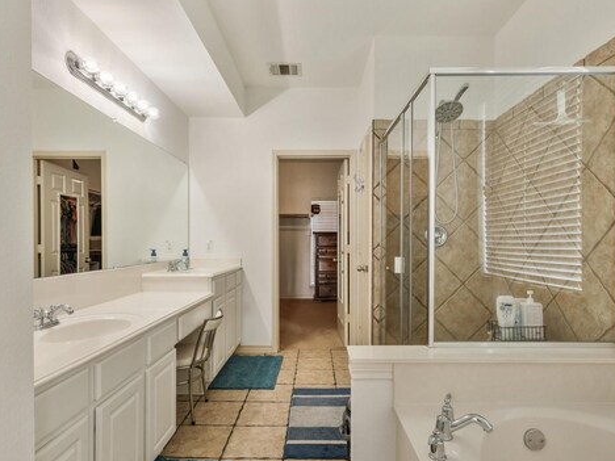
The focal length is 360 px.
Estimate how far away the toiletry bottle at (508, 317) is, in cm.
191.1
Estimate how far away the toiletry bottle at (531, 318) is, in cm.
186.2
